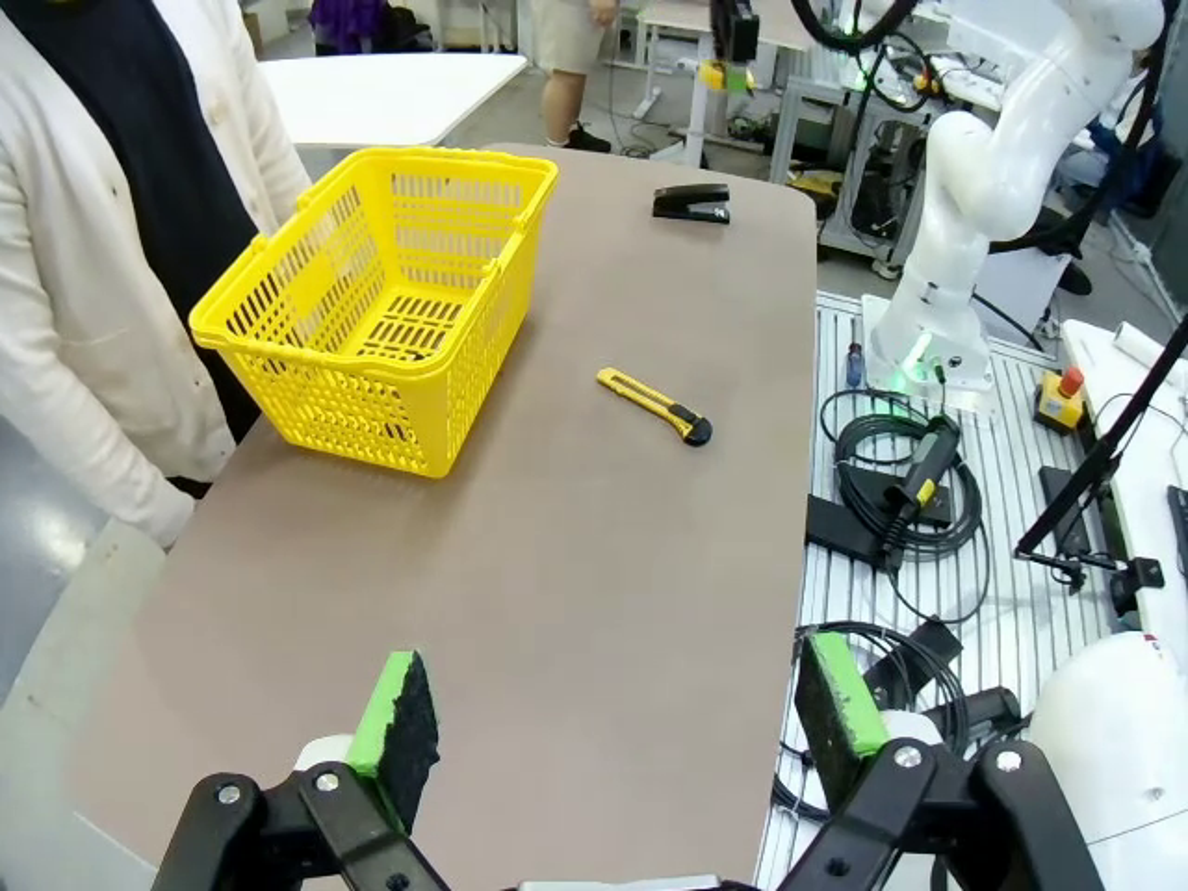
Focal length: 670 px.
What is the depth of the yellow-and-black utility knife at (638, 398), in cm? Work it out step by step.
Physical span ≈ 14.1 cm
Endpoints: (599, 376), (709, 438)
Span in the image = √((709 - 599)² + (438 - 376)²) = 126 px
Depth = focal length × physical span / span in the image = 670 × 14.1 / 126 = 75.0 cm
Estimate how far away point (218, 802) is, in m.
0.084
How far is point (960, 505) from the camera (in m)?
0.825
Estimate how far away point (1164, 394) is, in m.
0.901
